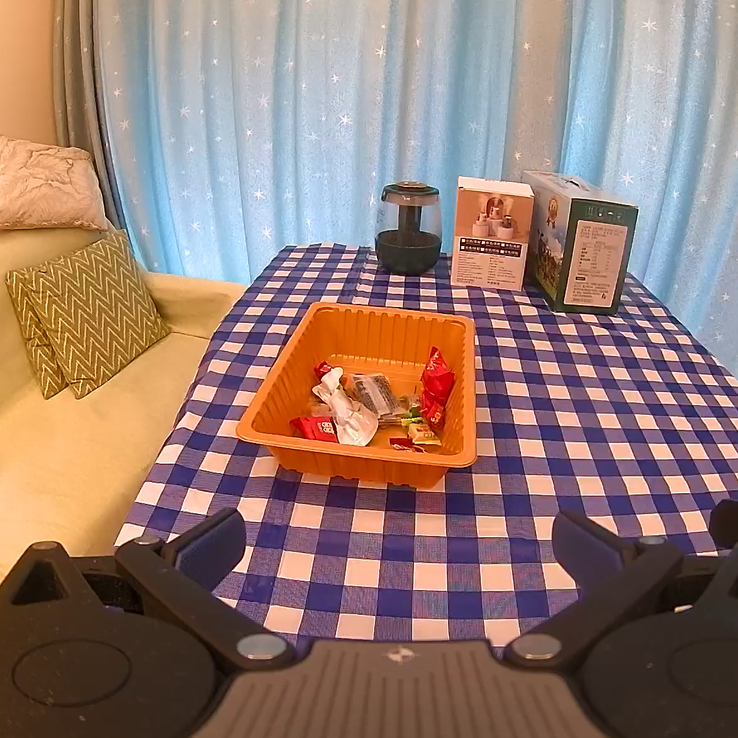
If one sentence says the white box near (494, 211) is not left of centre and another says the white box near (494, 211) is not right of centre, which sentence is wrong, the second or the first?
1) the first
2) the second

2)

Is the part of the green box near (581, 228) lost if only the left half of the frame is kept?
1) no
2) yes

2)

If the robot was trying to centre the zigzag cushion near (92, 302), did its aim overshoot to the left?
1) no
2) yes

1)

